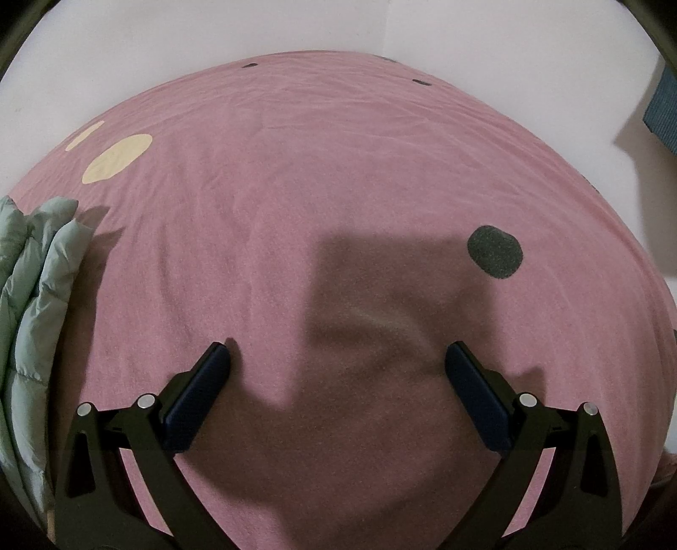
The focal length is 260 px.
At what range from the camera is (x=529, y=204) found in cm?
18.6

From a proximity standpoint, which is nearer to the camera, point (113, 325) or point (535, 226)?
point (113, 325)

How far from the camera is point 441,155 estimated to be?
209 mm

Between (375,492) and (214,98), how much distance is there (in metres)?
0.442

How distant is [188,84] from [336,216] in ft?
1.645

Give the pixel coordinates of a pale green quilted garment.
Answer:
(29, 295)

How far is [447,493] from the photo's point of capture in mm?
75

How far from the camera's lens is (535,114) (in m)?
0.343

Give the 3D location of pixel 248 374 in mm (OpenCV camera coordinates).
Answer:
(-38, 38, 101)

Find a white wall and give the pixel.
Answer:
[295, 26]

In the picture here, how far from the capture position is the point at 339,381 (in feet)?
0.335

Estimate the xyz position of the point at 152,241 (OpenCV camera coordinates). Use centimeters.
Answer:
(-11.8, -2.5, 13.6)

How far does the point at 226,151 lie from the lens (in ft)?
0.630

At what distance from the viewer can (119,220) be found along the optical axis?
14.5 cm

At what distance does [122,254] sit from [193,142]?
14.0cm

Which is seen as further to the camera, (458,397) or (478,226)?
(478,226)

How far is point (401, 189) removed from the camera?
17.3cm

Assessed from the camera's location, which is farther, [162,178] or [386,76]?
[386,76]

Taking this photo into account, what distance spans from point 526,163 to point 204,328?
13.87 inches
